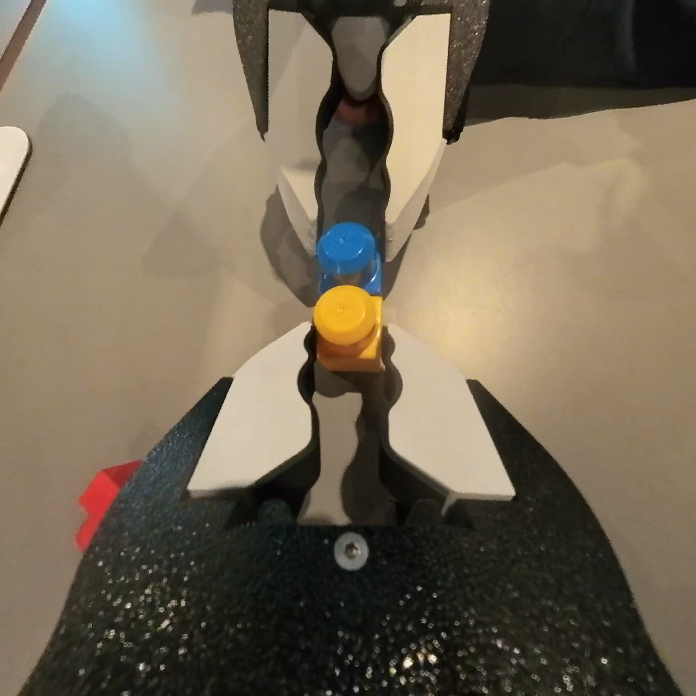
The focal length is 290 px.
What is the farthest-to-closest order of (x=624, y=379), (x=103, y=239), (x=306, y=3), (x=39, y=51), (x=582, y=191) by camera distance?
1. (x=39, y=51)
2. (x=103, y=239)
3. (x=582, y=191)
4. (x=624, y=379)
5. (x=306, y=3)

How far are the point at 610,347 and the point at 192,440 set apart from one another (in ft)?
0.668

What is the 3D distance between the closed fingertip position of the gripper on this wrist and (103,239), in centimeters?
21.0

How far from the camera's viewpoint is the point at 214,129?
0.234 metres

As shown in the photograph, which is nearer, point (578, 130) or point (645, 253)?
point (645, 253)

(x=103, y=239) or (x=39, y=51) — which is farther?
(x=39, y=51)

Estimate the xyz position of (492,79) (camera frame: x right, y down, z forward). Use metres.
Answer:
(0.106, -0.198, 0.215)

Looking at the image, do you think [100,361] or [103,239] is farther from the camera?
[103,239]

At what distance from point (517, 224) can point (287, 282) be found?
5.95 inches

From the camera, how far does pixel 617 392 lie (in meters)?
0.154

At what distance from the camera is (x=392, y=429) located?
0.077 meters

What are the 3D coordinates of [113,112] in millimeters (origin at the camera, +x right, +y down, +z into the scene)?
(-202, -203, 251)

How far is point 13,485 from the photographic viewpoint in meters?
0.177

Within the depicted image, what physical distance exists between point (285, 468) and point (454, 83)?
15.5 centimetres

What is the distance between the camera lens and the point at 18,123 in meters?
0.261

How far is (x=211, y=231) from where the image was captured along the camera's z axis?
21.0 cm

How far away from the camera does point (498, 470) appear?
0.220ft

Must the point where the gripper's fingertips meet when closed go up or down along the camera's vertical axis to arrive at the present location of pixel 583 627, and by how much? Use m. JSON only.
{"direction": "down", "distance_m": 0.049}

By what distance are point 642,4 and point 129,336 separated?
14.56 inches

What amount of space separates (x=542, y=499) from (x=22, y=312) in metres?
0.317

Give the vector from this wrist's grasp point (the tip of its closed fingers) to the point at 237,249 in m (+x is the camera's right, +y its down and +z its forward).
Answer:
(-0.077, -0.059, 0.059)

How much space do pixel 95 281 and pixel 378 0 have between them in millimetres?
233

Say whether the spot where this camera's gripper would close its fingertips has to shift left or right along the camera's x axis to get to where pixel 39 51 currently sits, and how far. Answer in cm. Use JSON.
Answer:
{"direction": "left", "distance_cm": 30.0}

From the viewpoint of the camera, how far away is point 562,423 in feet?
0.503

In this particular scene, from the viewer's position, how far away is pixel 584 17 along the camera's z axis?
6.95 inches

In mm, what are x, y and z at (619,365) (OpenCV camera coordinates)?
(146, 9, 157)

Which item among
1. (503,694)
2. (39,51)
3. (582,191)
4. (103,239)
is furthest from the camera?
(39,51)
